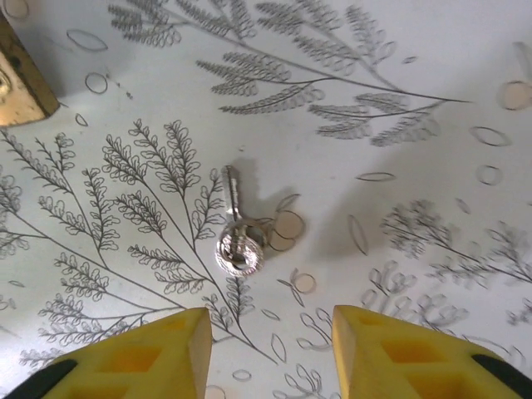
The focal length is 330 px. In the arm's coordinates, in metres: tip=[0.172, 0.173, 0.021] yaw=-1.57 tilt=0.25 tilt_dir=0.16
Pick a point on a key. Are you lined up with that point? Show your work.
Key: at (237, 224)
Spot straight below the gripper: (273, 300)
Gap right in the image ≈ -0.011 m
Gap up in the image ≈ 0.026 m
Image right, in the arm's axes = (cos(yaw), sin(yaw)) = (cos(-1.57), sin(-1.57)) = (0.001, -1.000)
Image up, in the arm's axes = (-sin(yaw), cos(yaw)) = (1.000, 0.001)
Move = gap right × image right + gap up × image up = -0.011 × (0.001, -1.000) + 0.026 × (1.000, 0.001) = (0.026, 0.011) m
New position = tip + move = (0.172, 0.173) + (0.026, 0.011) = (0.198, 0.184) m
Length of the move = √(0.026² + 0.011²) = 0.028 m
Lined up (within 0.02 m)? 0.028 ≥ 0.02, so no
